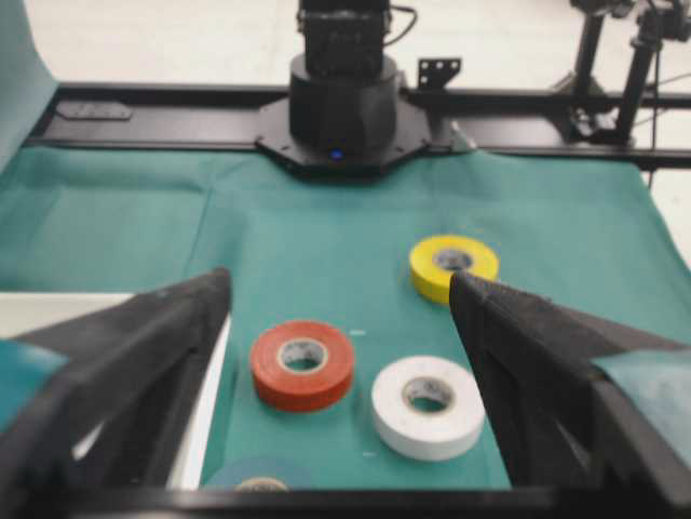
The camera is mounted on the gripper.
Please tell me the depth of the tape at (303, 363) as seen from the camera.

51.0 cm

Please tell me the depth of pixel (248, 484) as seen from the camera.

40.4 cm

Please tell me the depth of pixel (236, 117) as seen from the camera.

88.8 cm

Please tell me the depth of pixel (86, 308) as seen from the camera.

51.6 cm

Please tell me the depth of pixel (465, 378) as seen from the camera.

47.5 cm

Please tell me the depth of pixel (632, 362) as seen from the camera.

9.8 cm

